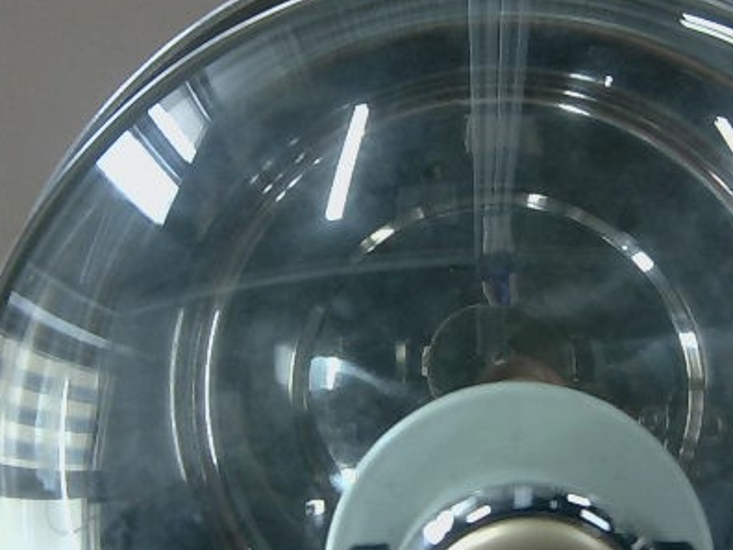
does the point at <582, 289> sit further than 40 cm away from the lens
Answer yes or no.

no

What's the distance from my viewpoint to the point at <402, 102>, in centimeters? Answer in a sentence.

Measured from the camera, the point at <402, 102> is 23.6 cm away.

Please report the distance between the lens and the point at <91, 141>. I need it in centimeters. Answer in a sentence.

Measured from the camera, the point at <91, 141> is 20.1 cm away.

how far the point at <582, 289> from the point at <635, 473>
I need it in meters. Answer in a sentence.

The straight-line distance between the point at <582, 289> and the point at <635, 473> is 0.116 m.

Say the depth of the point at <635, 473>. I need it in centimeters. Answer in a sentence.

The camera sees the point at <635, 473> at a depth of 14.8 cm.

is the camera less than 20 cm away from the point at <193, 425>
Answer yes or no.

no

